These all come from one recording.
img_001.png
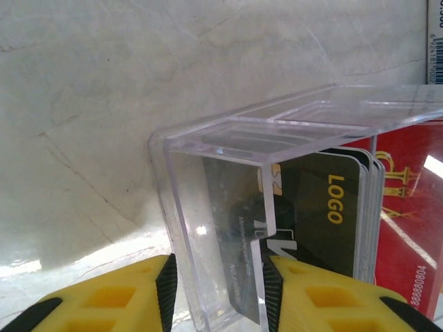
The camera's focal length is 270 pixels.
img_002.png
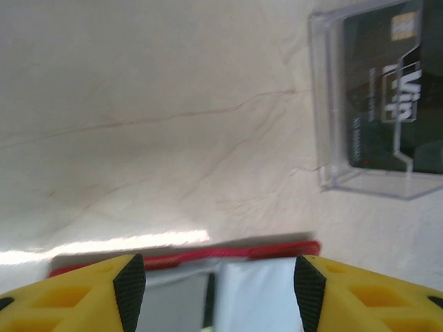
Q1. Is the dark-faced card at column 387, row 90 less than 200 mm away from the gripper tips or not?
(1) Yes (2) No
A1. 1

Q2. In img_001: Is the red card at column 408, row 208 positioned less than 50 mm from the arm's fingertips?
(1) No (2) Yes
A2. 1

